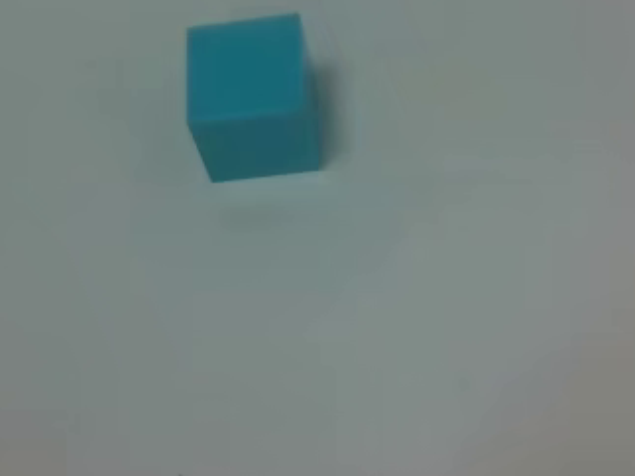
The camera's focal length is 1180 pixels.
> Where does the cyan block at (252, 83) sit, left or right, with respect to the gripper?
right
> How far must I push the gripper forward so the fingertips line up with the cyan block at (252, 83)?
10.3 inches
